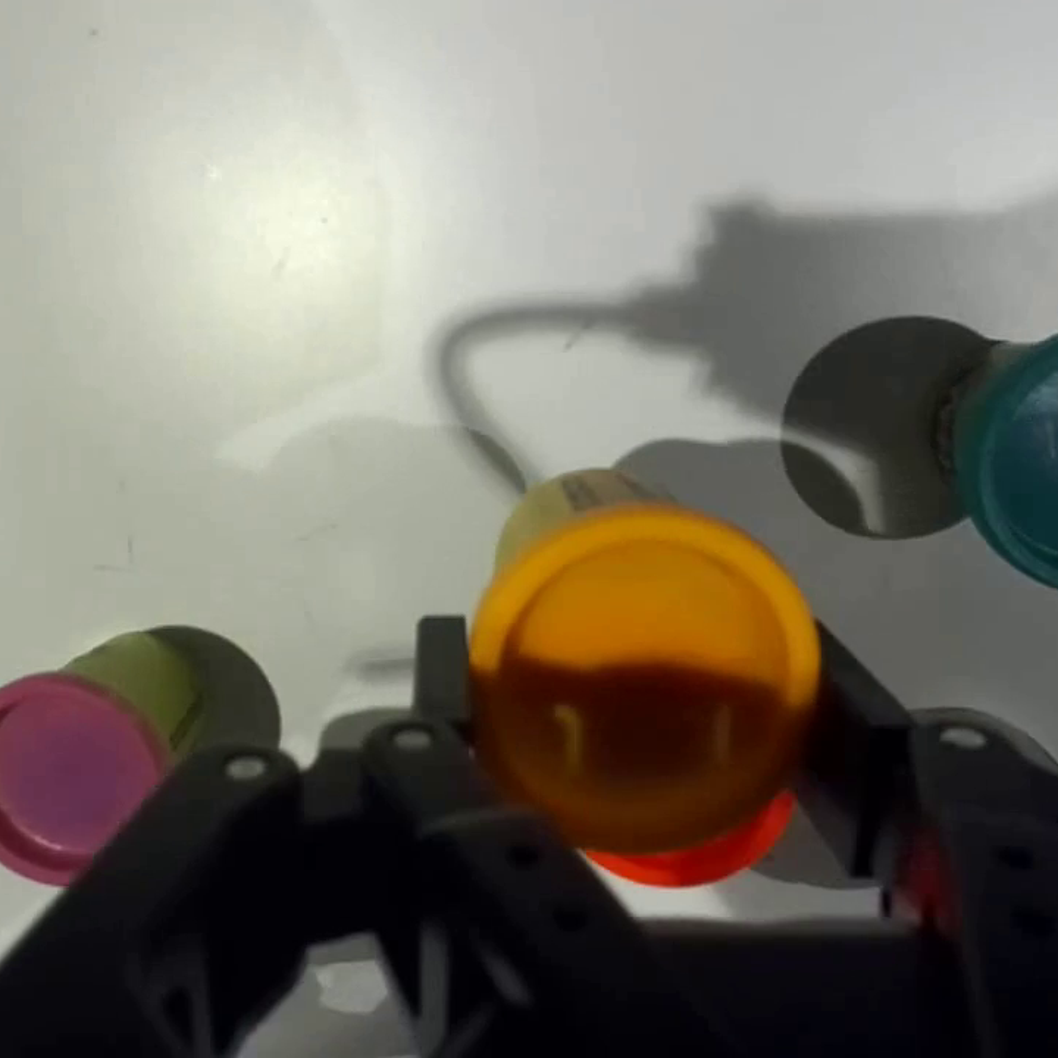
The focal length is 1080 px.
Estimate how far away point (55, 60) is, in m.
0.26
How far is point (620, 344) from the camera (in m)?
0.26
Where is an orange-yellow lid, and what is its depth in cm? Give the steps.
Location: (639, 644)
Endpoints: (470, 678), (817, 678)
Span in pixels = 817 − 470 = 347 px
True span ≈ 4.7 cm
Depth = focal length × true span ÷ span in pixels = 1080 × 4.7 ÷ 347 = 14.6 cm
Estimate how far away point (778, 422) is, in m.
0.26
